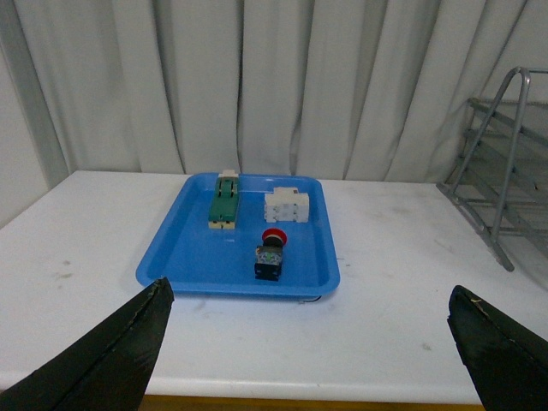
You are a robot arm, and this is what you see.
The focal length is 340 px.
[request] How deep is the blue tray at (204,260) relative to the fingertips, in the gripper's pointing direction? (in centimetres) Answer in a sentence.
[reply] Depth-wise, along the approach, the blue tray at (204,260) lies in front of the fingers by 32.1cm.
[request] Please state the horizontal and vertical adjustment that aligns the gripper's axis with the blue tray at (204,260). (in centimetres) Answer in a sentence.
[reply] The alignment correction needed for the blue tray at (204,260) in the gripper's own frame is 11.0cm to the left and 24.6cm down.
